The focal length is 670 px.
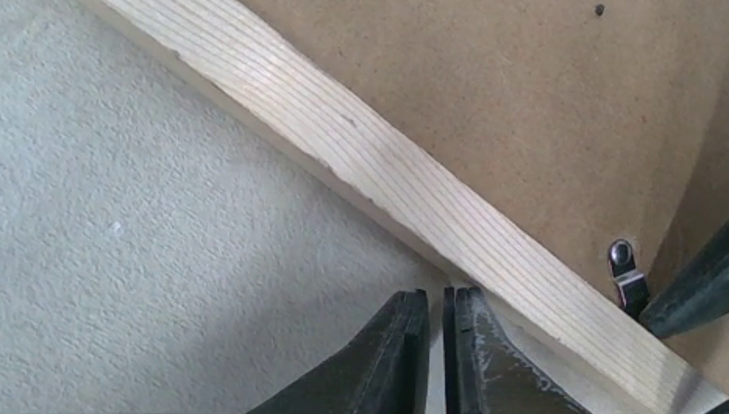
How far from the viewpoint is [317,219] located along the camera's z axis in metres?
0.15

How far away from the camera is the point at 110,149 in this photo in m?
0.13

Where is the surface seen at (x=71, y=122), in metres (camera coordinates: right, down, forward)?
(-0.053, -0.016, 0.132)

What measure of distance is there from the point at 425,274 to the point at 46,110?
0.08 m

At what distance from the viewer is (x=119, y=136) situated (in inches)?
5.29

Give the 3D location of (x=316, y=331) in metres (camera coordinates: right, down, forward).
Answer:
(-0.010, 0.026, 0.147)

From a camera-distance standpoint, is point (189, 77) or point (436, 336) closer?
point (189, 77)

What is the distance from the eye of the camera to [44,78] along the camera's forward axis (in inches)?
5.14

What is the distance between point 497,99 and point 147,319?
0.09 metres

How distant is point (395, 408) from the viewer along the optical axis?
100 mm

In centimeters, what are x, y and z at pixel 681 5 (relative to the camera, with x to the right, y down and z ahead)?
(8.3, -5.3, 16.4)

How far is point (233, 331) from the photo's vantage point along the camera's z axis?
0.14m

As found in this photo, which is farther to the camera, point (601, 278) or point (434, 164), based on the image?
point (601, 278)

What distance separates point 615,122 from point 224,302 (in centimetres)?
9.9

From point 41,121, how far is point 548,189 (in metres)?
0.10

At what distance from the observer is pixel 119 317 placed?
0.447 ft

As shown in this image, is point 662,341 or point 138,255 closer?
point 138,255

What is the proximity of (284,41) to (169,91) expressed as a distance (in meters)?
0.03

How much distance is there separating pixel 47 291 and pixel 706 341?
0.15 m

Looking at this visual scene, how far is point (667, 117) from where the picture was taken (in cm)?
16.3

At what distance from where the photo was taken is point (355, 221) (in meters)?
0.15
